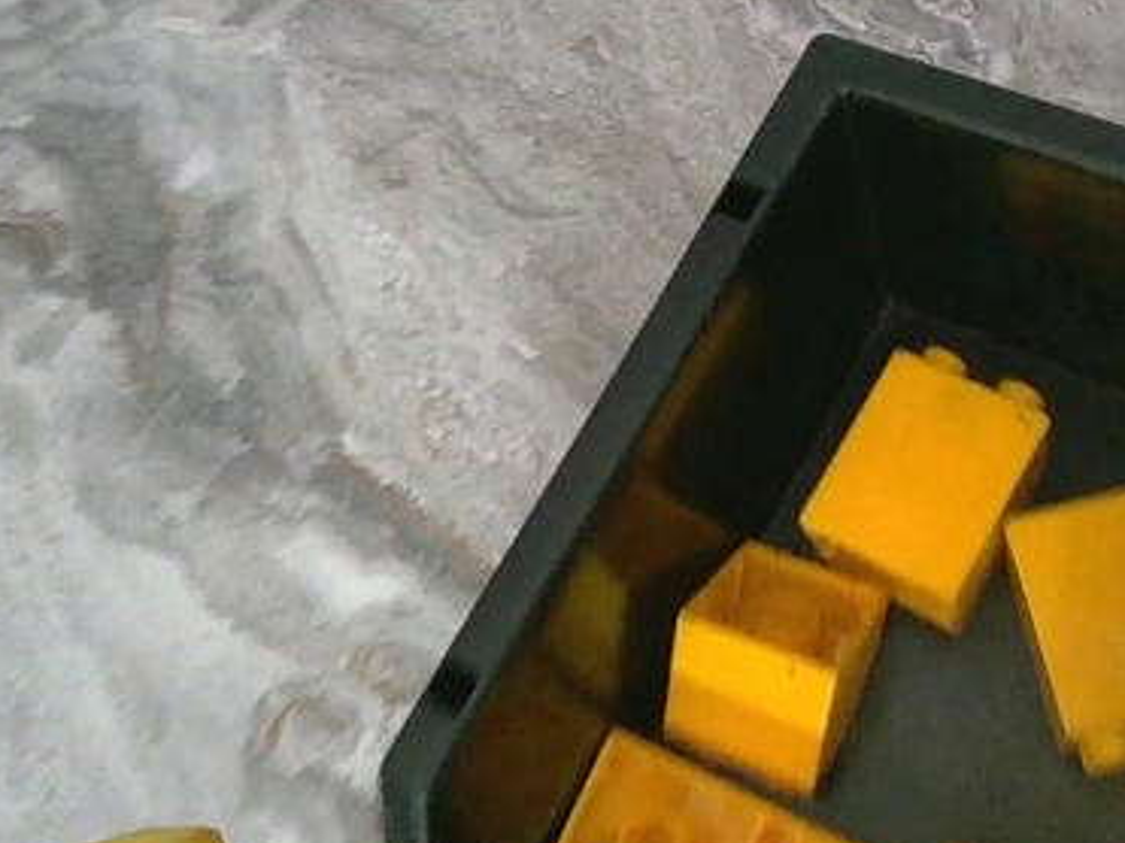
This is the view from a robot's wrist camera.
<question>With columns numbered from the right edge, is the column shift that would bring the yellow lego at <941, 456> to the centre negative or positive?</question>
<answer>positive</answer>
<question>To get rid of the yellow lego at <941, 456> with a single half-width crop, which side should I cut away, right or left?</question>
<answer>right</answer>
